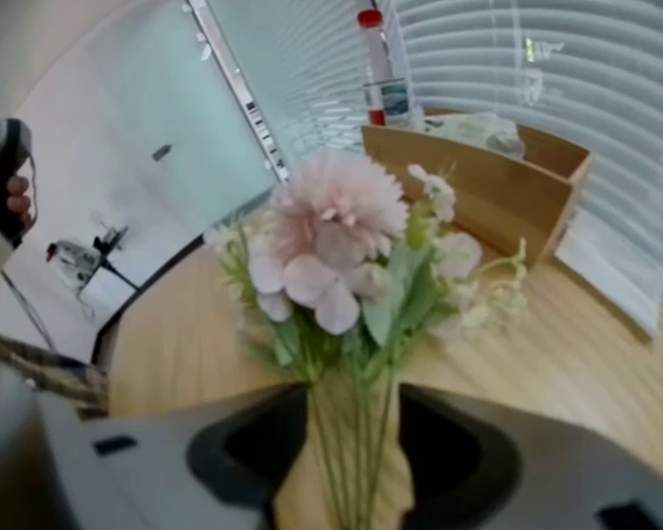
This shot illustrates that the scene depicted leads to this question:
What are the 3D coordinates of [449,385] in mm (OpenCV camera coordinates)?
(68, 69, 96)

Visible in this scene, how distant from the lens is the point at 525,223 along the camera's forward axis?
121 mm

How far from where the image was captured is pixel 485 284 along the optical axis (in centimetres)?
13.6

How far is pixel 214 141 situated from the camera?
169.1 cm

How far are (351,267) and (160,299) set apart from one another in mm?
335

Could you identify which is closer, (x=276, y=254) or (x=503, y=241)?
(x=276, y=254)

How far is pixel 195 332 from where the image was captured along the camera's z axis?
19.4cm

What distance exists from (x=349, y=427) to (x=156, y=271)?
273.4cm

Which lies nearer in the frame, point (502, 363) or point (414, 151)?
point (502, 363)

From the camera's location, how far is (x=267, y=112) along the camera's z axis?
0.91 meters

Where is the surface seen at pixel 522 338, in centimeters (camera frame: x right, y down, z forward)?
(12.5, 4.6, 9.8)

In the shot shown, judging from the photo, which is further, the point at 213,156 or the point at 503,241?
the point at 213,156

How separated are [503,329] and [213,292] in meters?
0.29

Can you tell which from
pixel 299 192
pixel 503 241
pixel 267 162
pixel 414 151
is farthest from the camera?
pixel 267 162

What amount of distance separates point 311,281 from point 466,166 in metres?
0.17

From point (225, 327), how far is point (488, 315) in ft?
0.74

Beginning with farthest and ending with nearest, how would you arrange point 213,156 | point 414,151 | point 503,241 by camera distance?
point 213,156 → point 414,151 → point 503,241

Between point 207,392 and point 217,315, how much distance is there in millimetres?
83

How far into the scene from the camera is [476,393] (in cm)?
8.8

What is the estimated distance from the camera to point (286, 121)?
0.77 metres

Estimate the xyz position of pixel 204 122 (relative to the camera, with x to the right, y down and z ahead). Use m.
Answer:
(-1.153, -1.314, 1.555)

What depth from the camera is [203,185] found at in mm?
1844

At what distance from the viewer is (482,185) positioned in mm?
143
